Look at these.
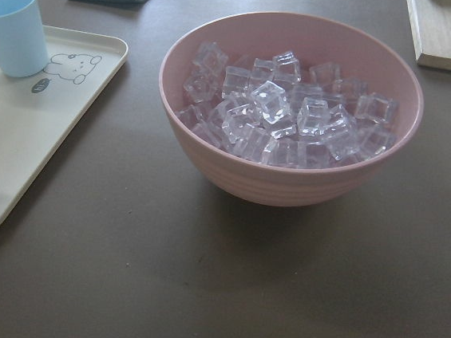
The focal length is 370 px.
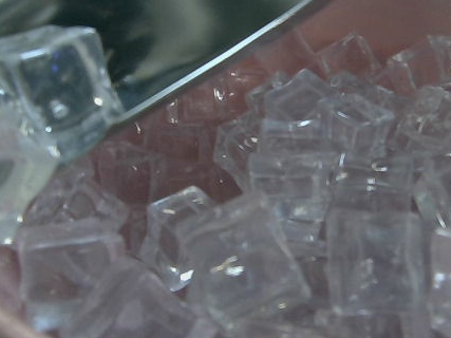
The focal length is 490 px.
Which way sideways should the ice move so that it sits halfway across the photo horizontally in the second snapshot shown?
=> Right
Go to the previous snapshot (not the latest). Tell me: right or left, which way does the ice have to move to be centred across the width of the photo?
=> Left
